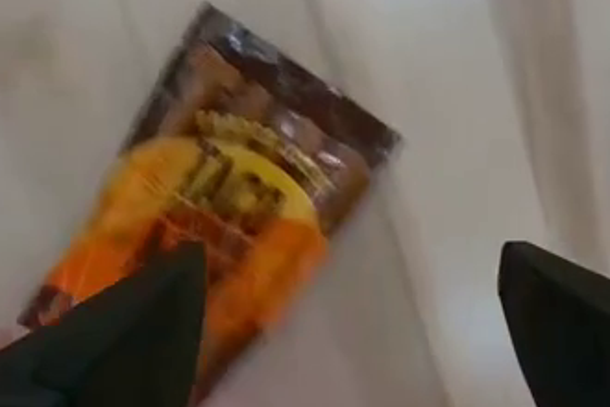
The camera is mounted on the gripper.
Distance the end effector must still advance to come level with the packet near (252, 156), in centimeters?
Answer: Close to 9.3 cm.
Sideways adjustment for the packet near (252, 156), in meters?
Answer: Roughly 0.027 m to the left.
